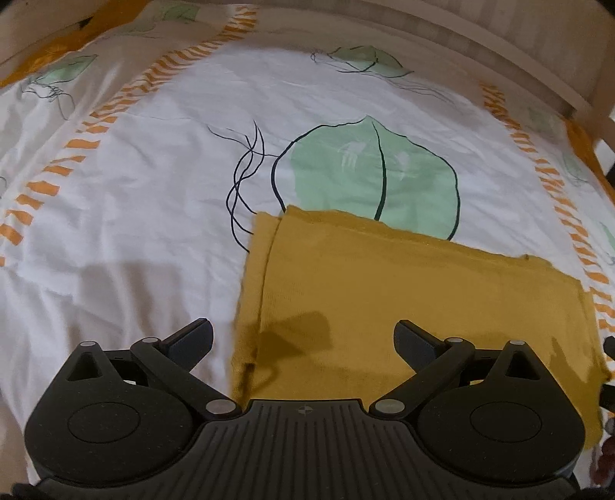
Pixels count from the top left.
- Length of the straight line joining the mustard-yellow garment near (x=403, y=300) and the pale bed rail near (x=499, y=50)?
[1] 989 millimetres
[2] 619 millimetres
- 1
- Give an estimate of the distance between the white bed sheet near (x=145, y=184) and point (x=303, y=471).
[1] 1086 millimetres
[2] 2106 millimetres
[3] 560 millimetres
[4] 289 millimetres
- 4
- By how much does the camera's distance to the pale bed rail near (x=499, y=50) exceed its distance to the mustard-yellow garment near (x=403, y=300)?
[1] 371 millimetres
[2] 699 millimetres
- 1
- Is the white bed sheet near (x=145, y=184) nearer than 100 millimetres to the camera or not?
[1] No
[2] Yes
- 1
